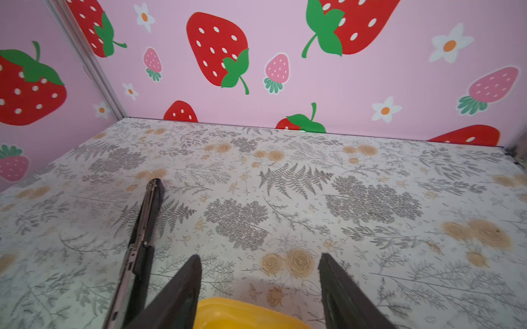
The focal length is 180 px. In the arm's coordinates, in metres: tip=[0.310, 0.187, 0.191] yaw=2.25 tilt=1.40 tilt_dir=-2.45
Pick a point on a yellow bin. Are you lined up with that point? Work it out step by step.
Yellow bin: at (222, 313)
Spot straight below the gripper: below the picture
Gap right in the picture ≈ -0.051 m
Gap up in the picture ≈ 0.019 m
Picture right, in the arm's axes = (cos(yaw), sin(yaw)) = (cos(2.25), sin(2.25)) = (-0.628, 0.778)
Picture up, in the arm's axes = (-sin(yaw), cos(yaw)) = (-0.778, -0.628)
Move = gap right × picture right + gap up × picture up = -0.051 × (-0.628, 0.778) + 0.019 × (-0.778, -0.628) = (0.017, -0.052) m
Goal = tip + move = (0.310, 0.187) + (0.017, -0.052) = (0.327, 0.135) m
Distance to move = √(0.017² + (-0.052)²) = 0.055 m
Lined up (within 0.02 m)? 0.055 ≥ 0.02, so no
